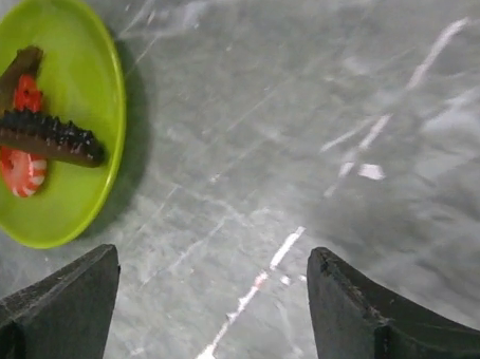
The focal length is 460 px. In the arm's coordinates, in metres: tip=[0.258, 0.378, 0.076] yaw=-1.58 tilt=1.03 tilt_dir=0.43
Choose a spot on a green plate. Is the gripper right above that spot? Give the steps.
Green plate: at (52, 21)
Spot straight below the gripper: (300, 243)
Gap right in the image ≈ -0.154 m
Gap up in the image ≈ 0.128 m
Image right, in the arm's axes = (cos(yaw), sin(yaw)) = (cos(-1.58), sin(-1.58)) = (-0.009, -1.000)
Image up, in the arm's axes = (-sin(yaw), cos(yaw)) = (1.000, -0.009)
Move = gap right · image right + gap up · image up = -0.154 · (-0.009, -1.000) + 0.128 · (1.000, -0.009) = (0.129, 0.153) m
Target = tip + move = (0.258, 0.378) + (0.129, 0.153) = (0.387, 0.531) m
Distance to move = √(0.129² + 0.153²) = 0.200 m
Lined up (within 0.02 m)? 0.200 ≥ 0.02, so no
